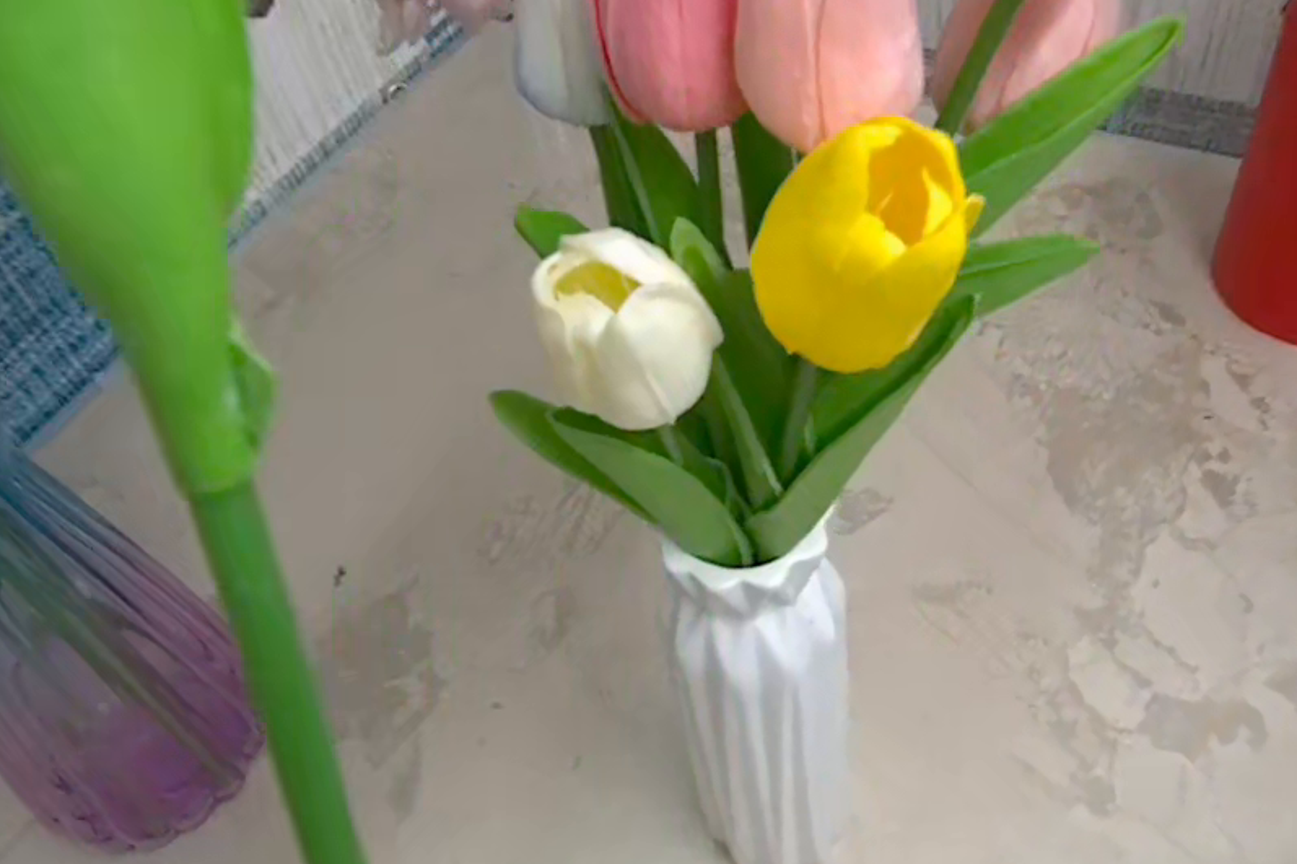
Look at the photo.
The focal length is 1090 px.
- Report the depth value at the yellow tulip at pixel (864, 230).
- 0.17 meters
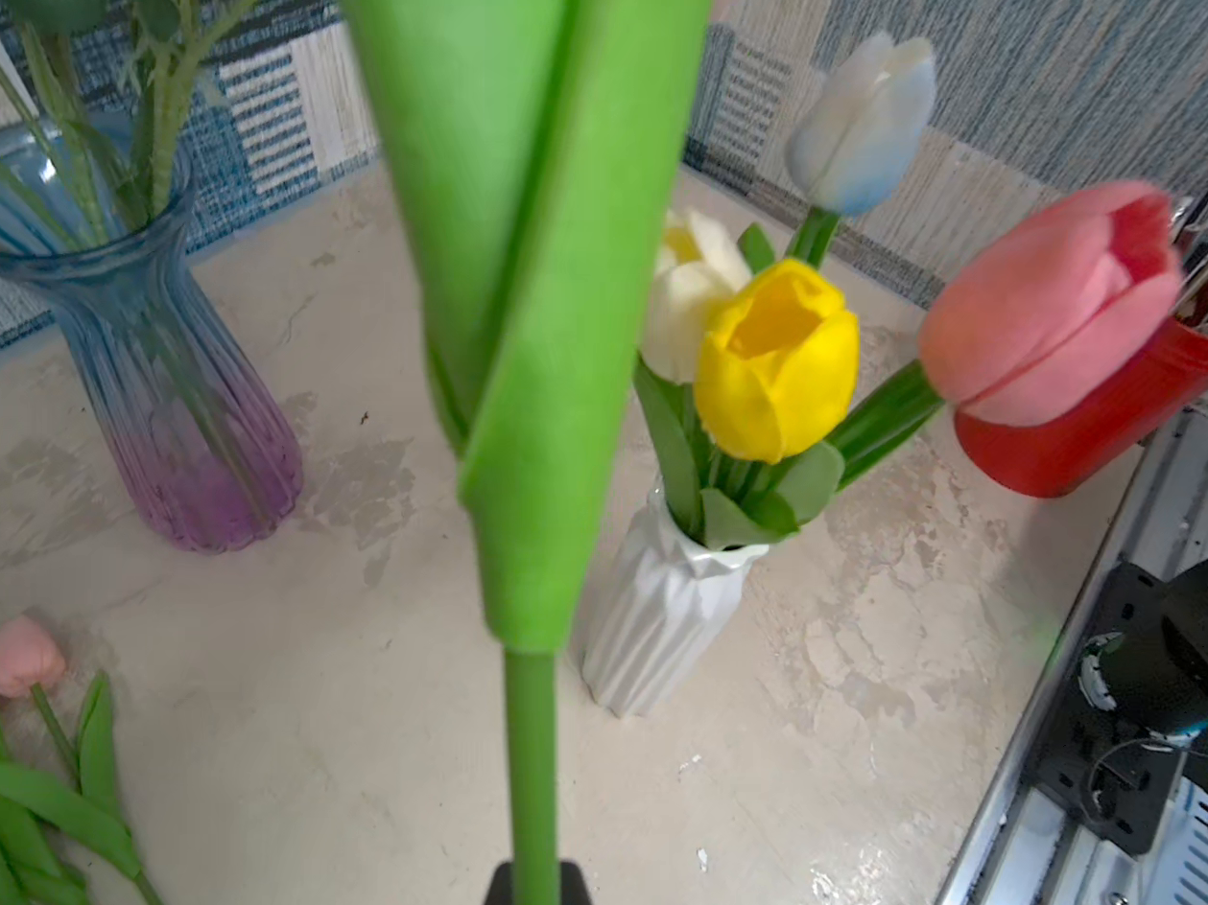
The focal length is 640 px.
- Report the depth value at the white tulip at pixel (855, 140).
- 0.19 meters
